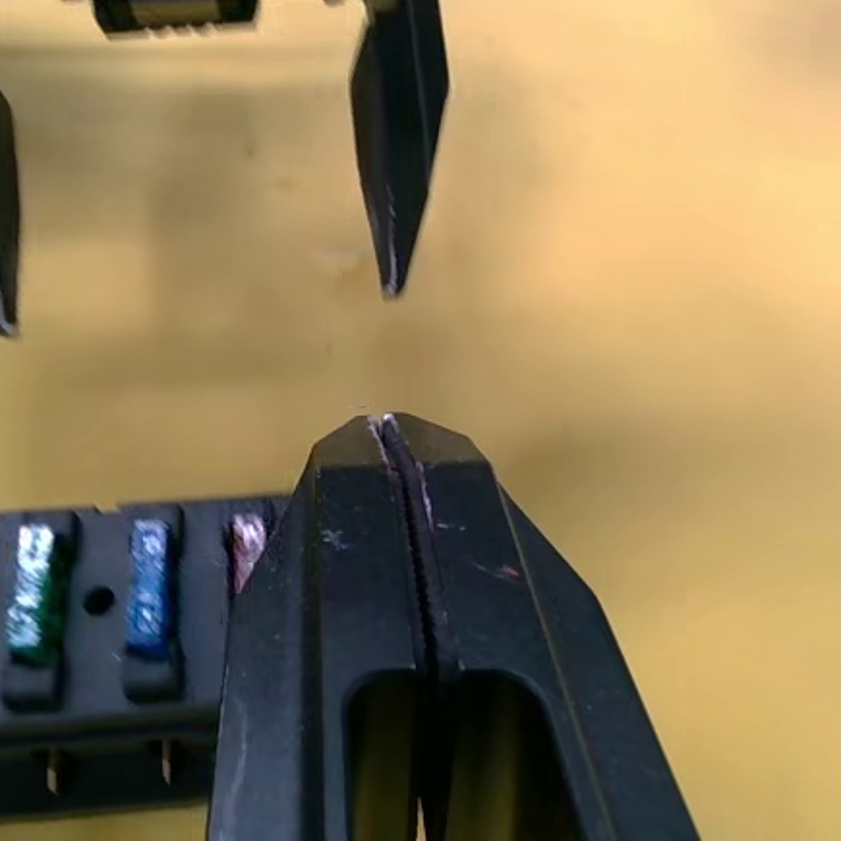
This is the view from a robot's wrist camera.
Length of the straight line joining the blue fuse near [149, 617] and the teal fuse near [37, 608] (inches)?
Approximately 0.7 inches.
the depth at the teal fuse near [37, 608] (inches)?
Approximately 4.4 inches.
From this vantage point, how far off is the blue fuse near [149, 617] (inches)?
Approximately 4.4 inches.
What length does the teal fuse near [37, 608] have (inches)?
Approximately 0.8 inches.
